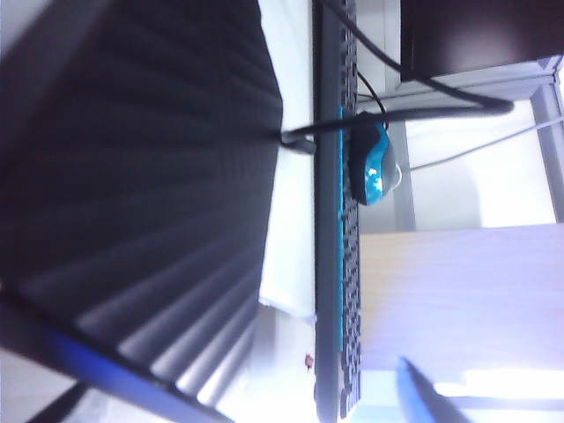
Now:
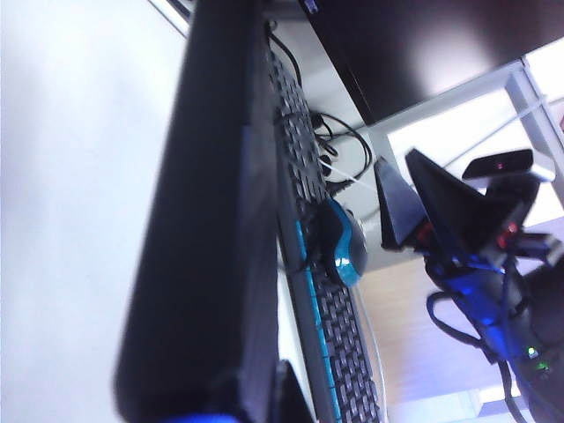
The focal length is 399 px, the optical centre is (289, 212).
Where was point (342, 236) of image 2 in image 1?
[377, 145]
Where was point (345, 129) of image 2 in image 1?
[370, 95]
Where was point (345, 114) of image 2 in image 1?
[371, 77]
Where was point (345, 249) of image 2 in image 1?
[378, 160]
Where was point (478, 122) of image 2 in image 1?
[496, 123]
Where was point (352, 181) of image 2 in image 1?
hidden
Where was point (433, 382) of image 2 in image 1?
[396, 356]
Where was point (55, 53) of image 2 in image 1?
out of view
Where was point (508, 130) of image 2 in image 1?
[524, 138]
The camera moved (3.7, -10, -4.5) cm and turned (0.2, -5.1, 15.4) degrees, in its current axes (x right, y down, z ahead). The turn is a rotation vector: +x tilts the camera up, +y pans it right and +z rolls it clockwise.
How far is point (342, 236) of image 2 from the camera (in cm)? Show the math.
In image 1: (377, 145)
Lens distortion: small
Without the rotation = (377, 145) rotated by (-0.2, 5.1, -15.4) degrees = (393, 119)
Shift in y = 119 − 236 = -117 px
Pixels from centre = 119 − 212 = -93 px
Depth = (focal length × move down − pixels from centre × move ahead) ÷ shift = (399 × (-10) − (-93) × (-4.5)) ÷ (-117) = (-3990 − 418.5) ÷ (-117) = -4408.5 ÷ (-117) = 37.7 cm
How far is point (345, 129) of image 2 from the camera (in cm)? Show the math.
In image 1: (370, 95)
Lens distortion: small
Without the rotation = (370, 95) rotated by (-0.2, 5.1, -15.4) degrees = (372, 72)
Shift in y = 72 − 129 = -57 px
Pixels from centre = 72 − 212 = -140 px
Depth = (focal length × move down − pixels from centre × move ahead) ÷ shift = (399 × (-10) − (-140) × (-4.5)) ÷ (-57) = (-3990 − 630) ÷ (-57) = -4620 ÷ (-57) = 81.1 cm
